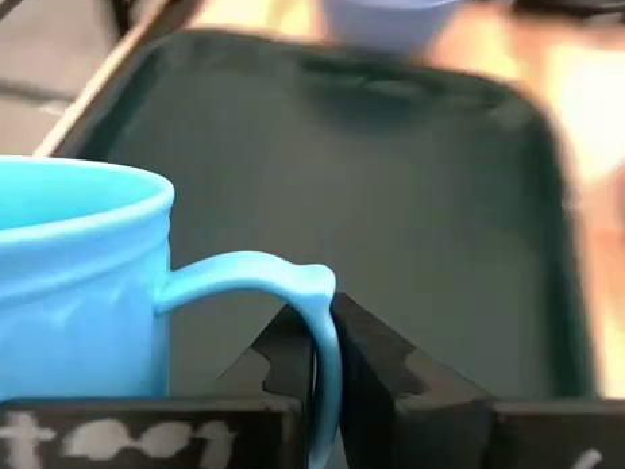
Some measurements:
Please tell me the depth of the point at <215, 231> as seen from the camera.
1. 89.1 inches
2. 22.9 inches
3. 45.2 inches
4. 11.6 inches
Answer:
4.
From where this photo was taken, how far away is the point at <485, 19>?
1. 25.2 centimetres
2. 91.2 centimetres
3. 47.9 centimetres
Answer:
3.
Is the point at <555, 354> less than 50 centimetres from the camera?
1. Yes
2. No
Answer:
1.
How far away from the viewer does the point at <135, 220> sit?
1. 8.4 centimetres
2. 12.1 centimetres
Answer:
1.
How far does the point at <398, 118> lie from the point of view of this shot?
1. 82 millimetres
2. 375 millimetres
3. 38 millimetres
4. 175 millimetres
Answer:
2.
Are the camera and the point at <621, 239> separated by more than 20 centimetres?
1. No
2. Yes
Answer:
2.
